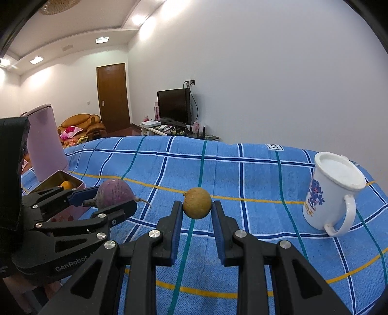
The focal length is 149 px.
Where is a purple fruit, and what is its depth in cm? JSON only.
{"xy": [115, 191], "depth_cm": 13.8}
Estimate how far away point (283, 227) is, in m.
0.171
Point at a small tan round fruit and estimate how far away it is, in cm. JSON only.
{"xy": [197, 203], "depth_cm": 11.3}
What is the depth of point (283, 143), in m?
1.024
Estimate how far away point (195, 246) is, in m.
0.163
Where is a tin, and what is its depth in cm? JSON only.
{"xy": [73, 180], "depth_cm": 24.0}
